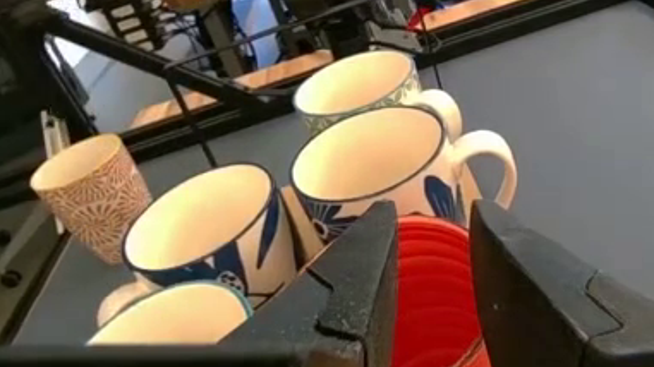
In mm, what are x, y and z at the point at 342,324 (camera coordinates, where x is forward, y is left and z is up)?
(63, -2, -16)

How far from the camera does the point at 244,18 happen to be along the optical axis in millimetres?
2283

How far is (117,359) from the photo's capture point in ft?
0.122

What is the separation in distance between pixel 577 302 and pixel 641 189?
396 millimetres

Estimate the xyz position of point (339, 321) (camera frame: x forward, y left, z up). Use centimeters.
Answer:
(6.4, -0.2, -1.5)

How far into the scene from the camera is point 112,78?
3.662 metres

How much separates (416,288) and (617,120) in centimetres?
33.7

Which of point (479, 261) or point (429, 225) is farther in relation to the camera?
point (429, 225)

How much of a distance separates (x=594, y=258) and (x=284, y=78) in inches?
20.98

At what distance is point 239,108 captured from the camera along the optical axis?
0.740 m

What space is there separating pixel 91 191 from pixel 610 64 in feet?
1.722

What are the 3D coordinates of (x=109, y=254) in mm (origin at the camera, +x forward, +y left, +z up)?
(571, 206, -67)

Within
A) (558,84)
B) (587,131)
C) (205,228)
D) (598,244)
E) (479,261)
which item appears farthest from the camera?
(558,84)

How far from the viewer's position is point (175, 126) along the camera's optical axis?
2.582 ft

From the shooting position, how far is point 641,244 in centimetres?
36.3

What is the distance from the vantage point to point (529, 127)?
0.517 meters

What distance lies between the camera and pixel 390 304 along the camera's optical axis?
8.8 centimetres

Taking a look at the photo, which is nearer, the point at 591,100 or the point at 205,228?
the point at 205,228

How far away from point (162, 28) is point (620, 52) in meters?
1.679

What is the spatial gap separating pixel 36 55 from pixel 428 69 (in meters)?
0.462

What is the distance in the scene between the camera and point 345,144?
1.042 feet

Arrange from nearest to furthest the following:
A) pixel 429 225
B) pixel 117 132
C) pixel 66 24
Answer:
pixel 429 225 → pixel 66 24 → pixel 117 132

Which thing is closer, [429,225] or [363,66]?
[429,225]
